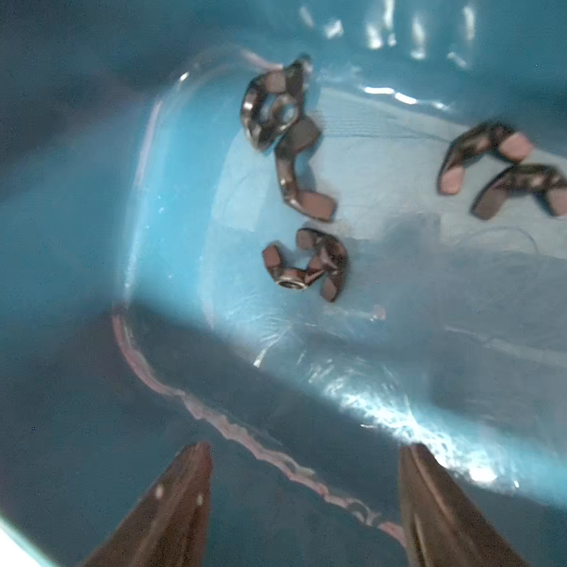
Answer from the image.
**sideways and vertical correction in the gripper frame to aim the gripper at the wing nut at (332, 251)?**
Right by 0.3 in, up by 1.7 in.

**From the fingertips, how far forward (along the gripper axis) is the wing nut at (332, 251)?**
1.9 in.

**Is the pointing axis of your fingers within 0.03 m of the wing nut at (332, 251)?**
No.

